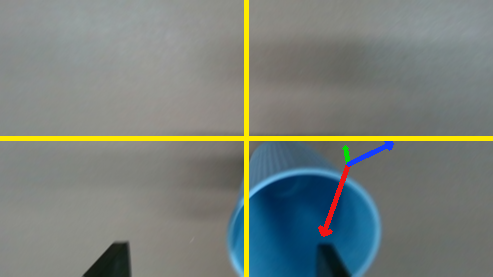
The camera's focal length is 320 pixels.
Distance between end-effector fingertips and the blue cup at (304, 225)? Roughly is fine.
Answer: 10cm.
